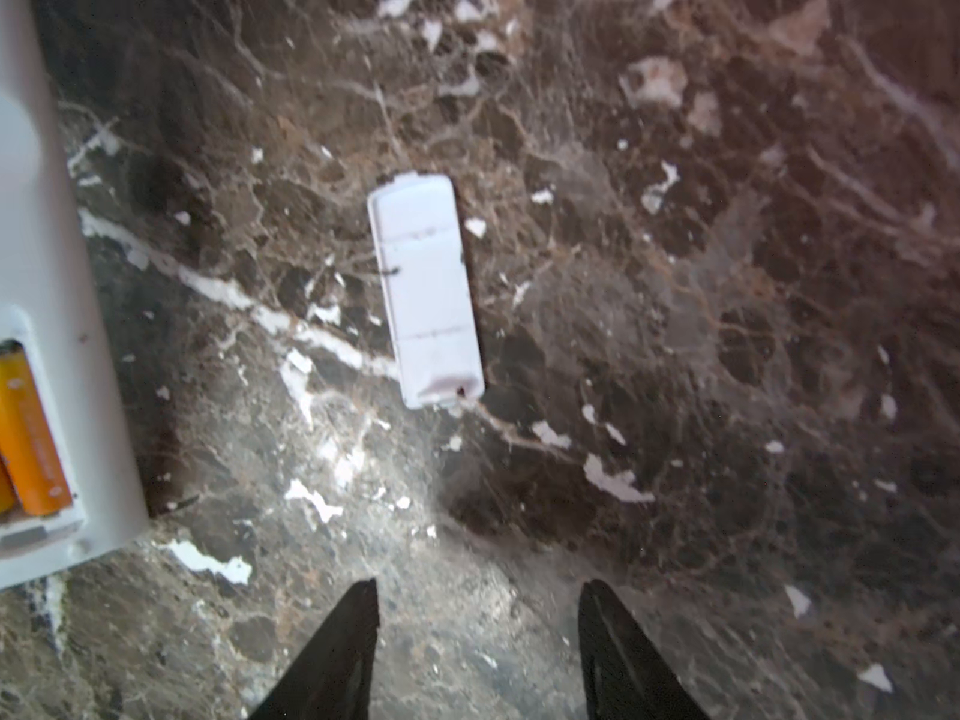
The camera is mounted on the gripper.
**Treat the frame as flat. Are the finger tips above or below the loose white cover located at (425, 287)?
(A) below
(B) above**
A

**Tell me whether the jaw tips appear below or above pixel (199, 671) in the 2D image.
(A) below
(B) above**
B

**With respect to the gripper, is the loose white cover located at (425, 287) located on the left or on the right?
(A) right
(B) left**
B

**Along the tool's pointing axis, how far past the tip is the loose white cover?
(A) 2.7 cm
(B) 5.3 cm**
B

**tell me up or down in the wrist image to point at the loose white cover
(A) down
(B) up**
B

